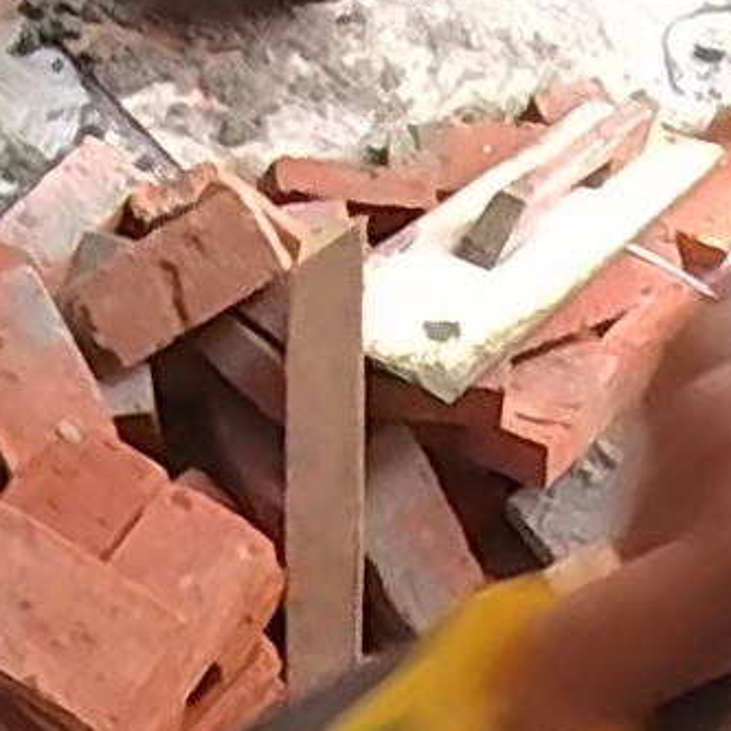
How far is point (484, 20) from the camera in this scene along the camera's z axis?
1.476 meters

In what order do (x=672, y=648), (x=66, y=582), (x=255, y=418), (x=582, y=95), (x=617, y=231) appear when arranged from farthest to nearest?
(x=582, y=95) → (x=617, y=231) → (x=255, y=418) → (x=66, y=582) → (x=672, y=648)

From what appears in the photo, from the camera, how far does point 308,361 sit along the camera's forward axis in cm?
103.4

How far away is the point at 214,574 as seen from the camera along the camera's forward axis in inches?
34.29

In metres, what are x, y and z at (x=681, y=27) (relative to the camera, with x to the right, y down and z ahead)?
(0.328, -0.350, 1.463)

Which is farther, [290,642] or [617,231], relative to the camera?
[617,231]

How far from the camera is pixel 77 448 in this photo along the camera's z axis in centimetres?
90.9

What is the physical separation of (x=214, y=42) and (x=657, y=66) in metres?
0.454

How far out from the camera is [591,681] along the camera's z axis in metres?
0.258

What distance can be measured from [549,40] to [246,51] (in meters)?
0.316

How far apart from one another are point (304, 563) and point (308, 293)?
0.652ft

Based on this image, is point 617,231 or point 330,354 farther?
point 617,231

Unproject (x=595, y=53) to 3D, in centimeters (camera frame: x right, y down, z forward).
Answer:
(24.0, -32.4, 147.0)

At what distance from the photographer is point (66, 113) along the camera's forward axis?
4.618 ft

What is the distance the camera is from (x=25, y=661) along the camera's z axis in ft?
2.627

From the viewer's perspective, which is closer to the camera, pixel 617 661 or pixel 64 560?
pixel 617 661

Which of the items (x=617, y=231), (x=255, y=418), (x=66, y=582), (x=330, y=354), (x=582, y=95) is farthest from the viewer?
(x=582, y=95)

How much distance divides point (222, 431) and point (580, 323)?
297 mm

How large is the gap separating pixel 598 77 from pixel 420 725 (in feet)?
4.088

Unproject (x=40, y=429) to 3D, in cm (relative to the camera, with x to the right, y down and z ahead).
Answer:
(-21.8, 4.2, 96.5)

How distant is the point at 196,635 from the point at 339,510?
213 millimetres

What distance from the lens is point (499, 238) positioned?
3.767ft

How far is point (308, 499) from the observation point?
3.436 feet
